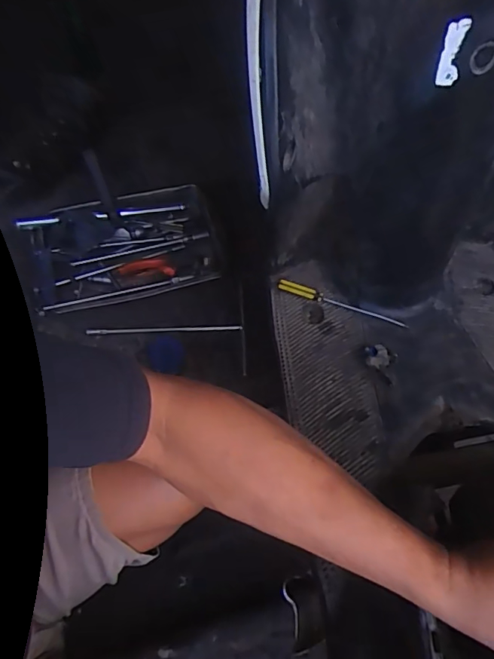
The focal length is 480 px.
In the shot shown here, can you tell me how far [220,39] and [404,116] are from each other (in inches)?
35.17

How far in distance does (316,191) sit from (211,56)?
83.8 cm

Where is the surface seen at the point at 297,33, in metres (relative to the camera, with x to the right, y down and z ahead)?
(0.044, -0.258, 0.417)

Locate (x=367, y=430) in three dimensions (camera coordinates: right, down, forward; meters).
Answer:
(0.146, 0.121, 0.576)

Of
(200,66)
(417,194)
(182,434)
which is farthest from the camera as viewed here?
(200,66)

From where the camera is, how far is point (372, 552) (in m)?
0.316

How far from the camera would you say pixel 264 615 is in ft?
2.359

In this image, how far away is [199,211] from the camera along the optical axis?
1.013 metres

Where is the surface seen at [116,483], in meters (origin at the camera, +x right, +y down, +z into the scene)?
(-0.115, 0.135, 0.419)

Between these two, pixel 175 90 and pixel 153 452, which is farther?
pixel 175 90

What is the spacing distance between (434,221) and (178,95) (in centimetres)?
97.0

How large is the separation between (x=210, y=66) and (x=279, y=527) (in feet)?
3.875

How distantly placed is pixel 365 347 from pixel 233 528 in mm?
370

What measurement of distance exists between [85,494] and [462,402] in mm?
453

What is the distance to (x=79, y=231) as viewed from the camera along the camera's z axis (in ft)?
2.984

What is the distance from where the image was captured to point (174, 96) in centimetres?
128.8

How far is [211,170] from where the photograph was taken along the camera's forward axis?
3.722 ft

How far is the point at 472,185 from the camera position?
0.529 m

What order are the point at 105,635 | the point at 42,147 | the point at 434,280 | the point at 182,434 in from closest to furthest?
the point at 182,434 < the point at 434,280 < the point at 105,635 < the point at 42,147

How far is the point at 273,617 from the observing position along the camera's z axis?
2.346 ft

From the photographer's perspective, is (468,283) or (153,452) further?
(468,283)

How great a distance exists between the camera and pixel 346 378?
62.2cm

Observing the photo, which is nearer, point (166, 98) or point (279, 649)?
point (279, 649)
